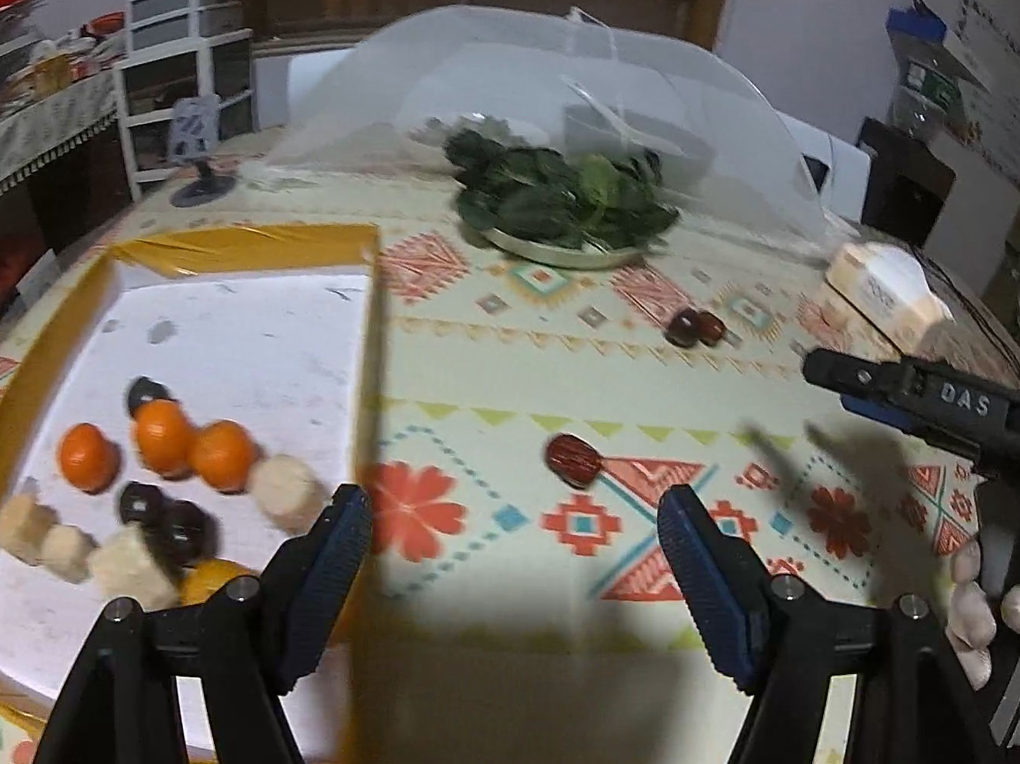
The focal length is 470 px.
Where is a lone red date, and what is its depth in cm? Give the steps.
Position in the image: (572, 461)
Opposite edges: (548, 440), (596, 479)
Apparent size = √((596 - 548)² + (479 - 440)²) = 62 px
Actual size ≈ 3.0 cm
Distance = focal length × actual size / apparent size = 470 × 3.0 / 62 = 22.7 cm
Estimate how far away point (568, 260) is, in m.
0.368
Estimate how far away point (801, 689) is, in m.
0.048
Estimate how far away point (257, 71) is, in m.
1.172
